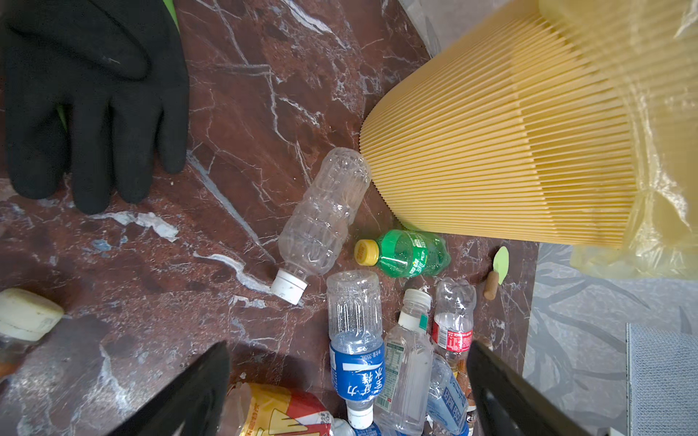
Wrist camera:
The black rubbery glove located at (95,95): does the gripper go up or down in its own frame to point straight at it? up
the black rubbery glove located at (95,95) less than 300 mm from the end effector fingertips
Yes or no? yes
